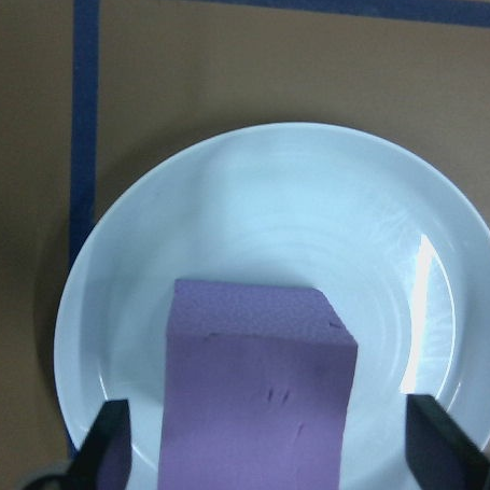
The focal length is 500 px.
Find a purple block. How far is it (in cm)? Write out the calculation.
Position in the image: (259, 405)
Opposite edges: (164, 384), (349, 395)
Apparent span = √((349 − 164)² + (395 − 384)²) = 185 px
Actual span ≈ 6.0 cm
Depth = focal length × actual span ÷ apparent span = 500 × 6.0 ÷ 185 = 16.2 cm
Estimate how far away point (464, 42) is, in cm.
20.3
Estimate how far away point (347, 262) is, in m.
0.212
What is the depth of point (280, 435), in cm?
16.3
